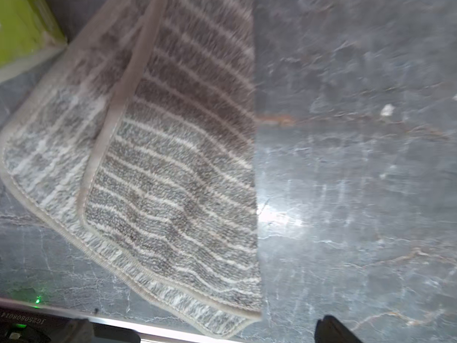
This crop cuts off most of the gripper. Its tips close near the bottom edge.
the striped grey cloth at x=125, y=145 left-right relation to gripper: left
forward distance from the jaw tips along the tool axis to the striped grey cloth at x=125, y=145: 0.095m
